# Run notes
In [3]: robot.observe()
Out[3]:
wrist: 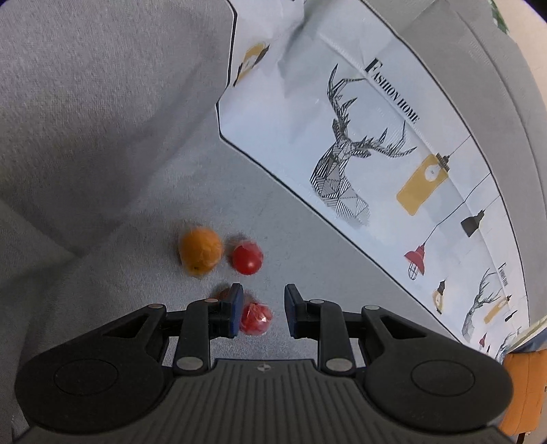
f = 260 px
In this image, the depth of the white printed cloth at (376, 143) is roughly 14.3 inches.
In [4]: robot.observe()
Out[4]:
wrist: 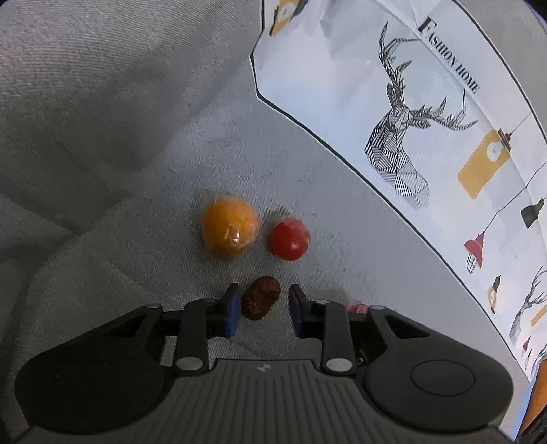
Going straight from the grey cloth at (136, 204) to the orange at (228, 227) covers 2.9 inches.
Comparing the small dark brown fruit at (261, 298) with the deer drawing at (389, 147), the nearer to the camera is the small dark brown fruit.
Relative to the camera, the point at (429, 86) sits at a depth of 9.8 inches.
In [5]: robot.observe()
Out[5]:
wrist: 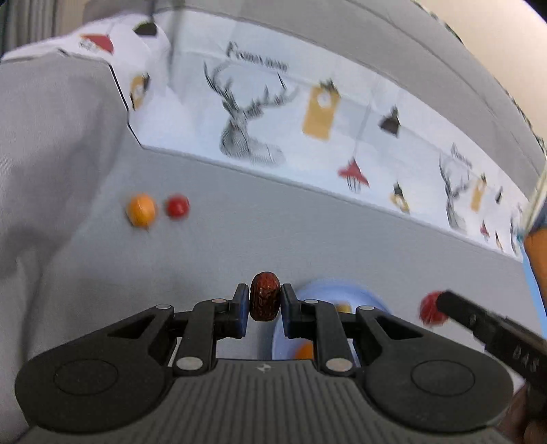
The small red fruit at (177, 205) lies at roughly 12.0 inches from the camera.
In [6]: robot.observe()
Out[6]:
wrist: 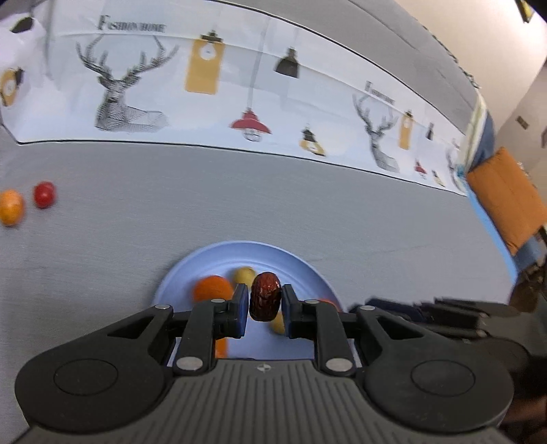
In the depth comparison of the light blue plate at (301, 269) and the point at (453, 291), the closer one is the light blue plate at (301, 269).
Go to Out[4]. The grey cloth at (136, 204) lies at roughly 6.5 inches from the camera.
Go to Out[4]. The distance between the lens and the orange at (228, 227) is 6.1 inches.
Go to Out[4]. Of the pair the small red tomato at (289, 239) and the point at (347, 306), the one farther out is the point at (347, 306).
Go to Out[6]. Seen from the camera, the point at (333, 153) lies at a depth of 20.8 inches.
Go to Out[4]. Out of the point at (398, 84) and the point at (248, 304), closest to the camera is the point at (248, 304).
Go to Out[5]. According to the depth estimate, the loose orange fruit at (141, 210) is 10.7 inches from the camera.
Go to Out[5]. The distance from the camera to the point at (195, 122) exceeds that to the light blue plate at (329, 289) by 4.7 inches.
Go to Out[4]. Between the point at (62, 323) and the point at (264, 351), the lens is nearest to the point at (62, 323).
